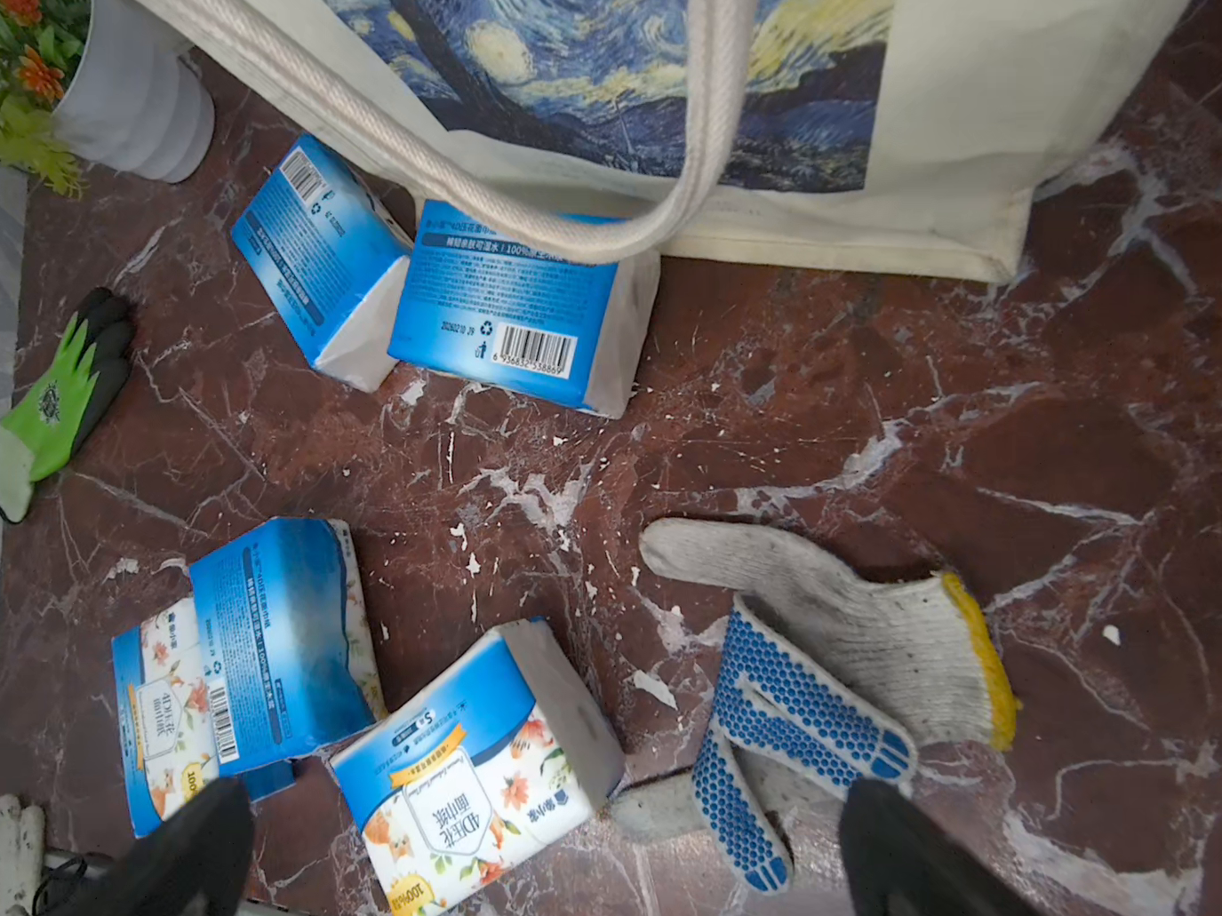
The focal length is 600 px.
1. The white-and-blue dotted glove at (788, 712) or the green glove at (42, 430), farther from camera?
The green glove.
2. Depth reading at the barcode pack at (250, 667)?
~36.6 cm.
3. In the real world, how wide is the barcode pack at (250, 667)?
~18.4 cm.
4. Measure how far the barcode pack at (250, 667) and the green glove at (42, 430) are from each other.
~42.3 cm.
